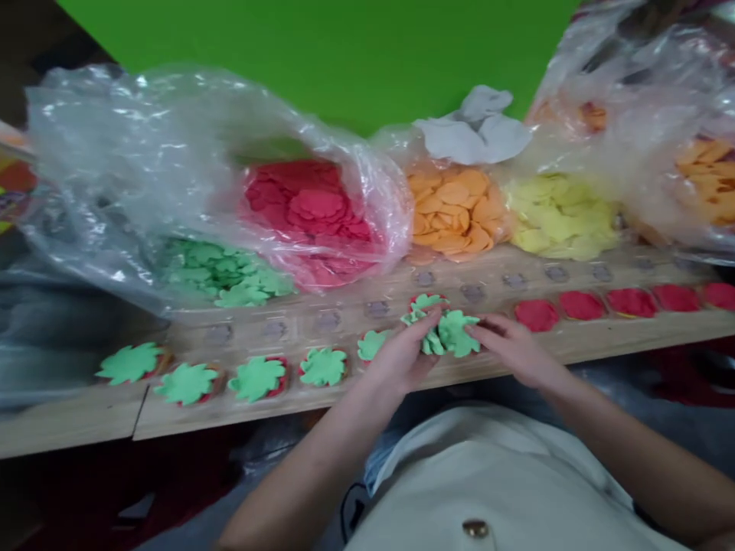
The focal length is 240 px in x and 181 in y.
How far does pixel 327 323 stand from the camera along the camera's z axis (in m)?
0.42

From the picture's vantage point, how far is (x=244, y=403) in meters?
0.37

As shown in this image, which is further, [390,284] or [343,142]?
[390,284]

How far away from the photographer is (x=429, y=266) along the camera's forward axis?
455 mm

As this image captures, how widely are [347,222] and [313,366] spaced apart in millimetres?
308

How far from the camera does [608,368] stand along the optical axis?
832 mm

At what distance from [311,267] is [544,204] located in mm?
465

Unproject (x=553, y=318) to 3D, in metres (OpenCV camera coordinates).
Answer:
(0.294, 0.093, 0.331)

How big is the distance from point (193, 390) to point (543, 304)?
20.83 inches

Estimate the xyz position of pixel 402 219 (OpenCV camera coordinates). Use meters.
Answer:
(0.053, -0.112, 0.359)

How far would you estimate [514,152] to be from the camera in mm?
355

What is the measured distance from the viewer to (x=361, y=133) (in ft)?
1.16

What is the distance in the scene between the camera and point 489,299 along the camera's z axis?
388mm

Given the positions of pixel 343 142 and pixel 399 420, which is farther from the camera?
pixel 399 420

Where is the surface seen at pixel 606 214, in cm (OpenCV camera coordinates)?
(44.1, -15.3, 36.2)

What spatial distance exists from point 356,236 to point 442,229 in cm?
16.1

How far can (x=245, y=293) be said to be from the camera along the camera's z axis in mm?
452

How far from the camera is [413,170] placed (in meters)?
0.42

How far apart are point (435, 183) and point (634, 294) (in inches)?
17.22

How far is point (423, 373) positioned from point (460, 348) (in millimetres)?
63
